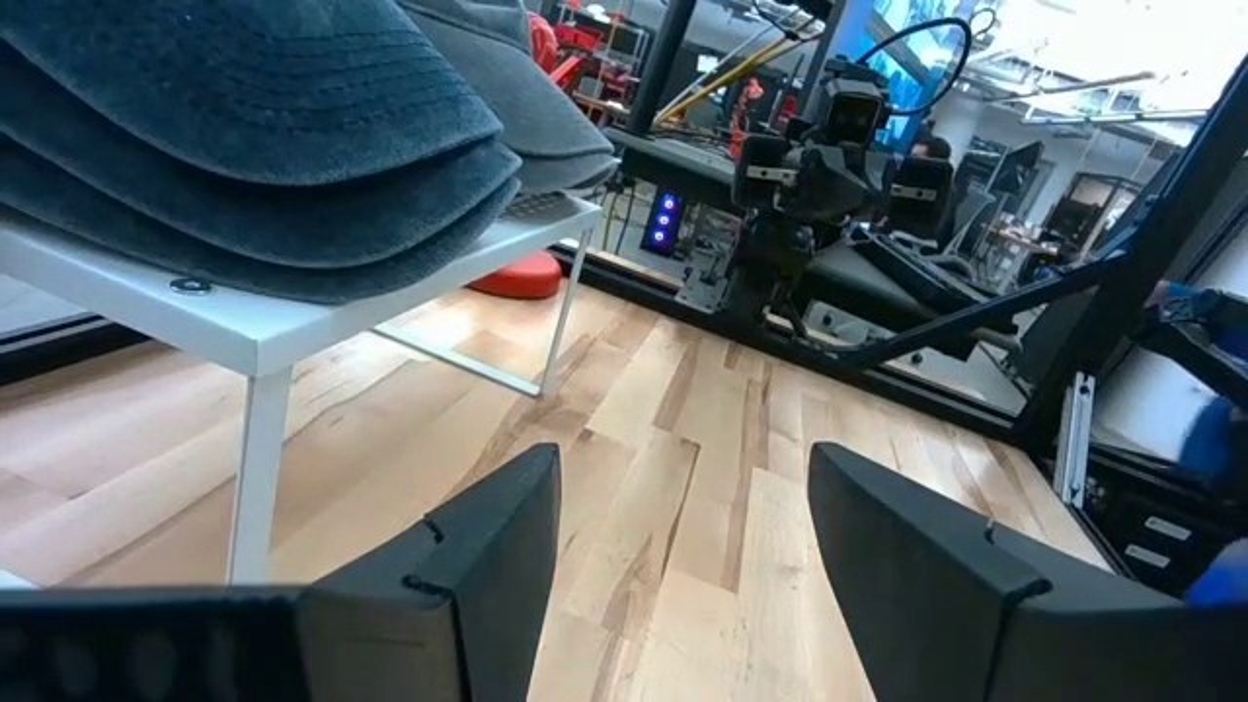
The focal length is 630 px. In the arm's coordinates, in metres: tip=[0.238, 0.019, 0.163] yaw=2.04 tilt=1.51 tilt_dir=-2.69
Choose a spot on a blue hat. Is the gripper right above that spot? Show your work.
Blue hat: pixel (215, 135)
Going straight down, the gripper lands: below the image
Offset right in the image ≈ -0.135 m
Offset up in the image ≈ 0.091 m
Image right, in the arm's axes = (cos(yaw), sin(yaw)) = (cos(2.04), sin(2.04)) = (-0.452, 0.892)
Image up, in the arm's axes = (-sin(yaw), cos(yaw)) = (-0.892, -0.452)
Move = offset right × image right + offset up × image up = -0.135 × (-0.452, 0.892) + 0.091 × (-0.892, -0.452) = (-0.020, -0.162) m
Target = tip + move = (0.238, 0.019) + (-0.020, -0.162) = (0.218, -0.143) m
Length of the move = √((-0.020)² + (-0.162)²) = 0.163 m
Lined up (within 0.02 m)? 0.163 ≥ 0.02, so no
